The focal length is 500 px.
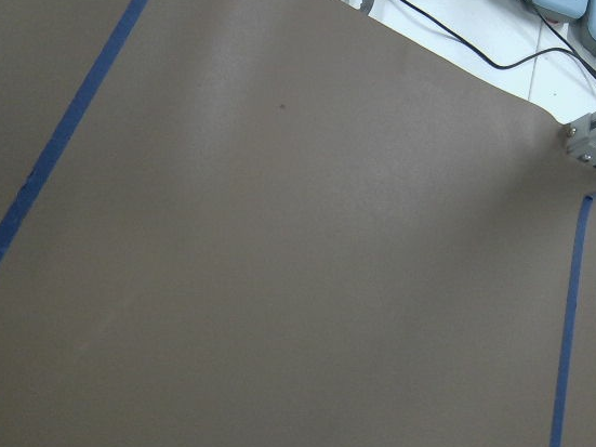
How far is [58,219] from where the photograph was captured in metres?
0.290

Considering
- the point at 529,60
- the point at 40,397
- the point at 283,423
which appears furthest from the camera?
the point at 529,60

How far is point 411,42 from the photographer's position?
0.431 m

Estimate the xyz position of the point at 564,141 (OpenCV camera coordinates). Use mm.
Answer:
(237, -73, 459)

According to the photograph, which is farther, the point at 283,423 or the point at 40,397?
the point at 283,423

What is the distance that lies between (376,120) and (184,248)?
18.2cm

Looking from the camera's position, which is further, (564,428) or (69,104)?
(564,428)

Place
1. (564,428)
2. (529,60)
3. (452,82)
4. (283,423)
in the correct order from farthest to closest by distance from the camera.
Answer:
(529,60) → (452,82) → (564,428) → (283,423)

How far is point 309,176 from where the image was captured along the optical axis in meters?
0.358

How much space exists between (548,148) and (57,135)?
39.4 cm

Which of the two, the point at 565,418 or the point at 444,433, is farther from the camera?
the point at 565,418

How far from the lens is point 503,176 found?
16.64 inches

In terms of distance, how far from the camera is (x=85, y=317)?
280 millimetres

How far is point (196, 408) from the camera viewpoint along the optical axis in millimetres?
287

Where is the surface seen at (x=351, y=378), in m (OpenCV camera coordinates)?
(0.034, 0.100, 0.325)

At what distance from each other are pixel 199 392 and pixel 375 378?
11.6cm

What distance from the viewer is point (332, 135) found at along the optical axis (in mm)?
375

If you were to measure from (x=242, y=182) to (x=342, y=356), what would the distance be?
13.3 centimetres

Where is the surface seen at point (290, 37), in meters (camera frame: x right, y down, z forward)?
(-0.006, -0.141, 0.387)

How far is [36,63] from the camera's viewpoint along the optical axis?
1.025 feet

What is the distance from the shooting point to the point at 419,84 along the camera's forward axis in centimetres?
42.0

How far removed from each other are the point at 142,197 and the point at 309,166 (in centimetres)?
11.9

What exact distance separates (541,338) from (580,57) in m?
0.454
